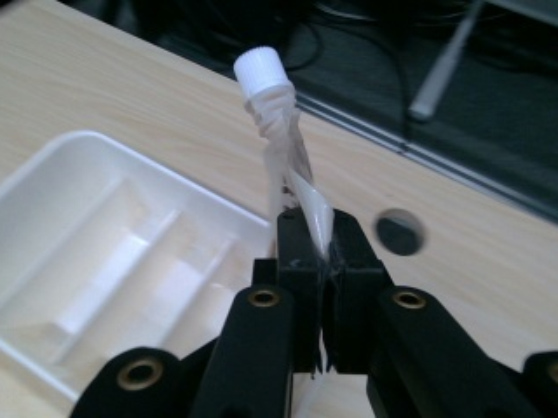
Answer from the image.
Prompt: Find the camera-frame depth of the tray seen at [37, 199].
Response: 10.3 in.

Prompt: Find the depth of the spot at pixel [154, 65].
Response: 17.2 in.

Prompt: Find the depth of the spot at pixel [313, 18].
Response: 67.0 in.

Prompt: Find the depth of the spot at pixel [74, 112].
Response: 15.6 in.

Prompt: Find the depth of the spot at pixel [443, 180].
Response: 15.1 in.

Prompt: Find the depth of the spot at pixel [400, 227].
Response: 14.1 in.

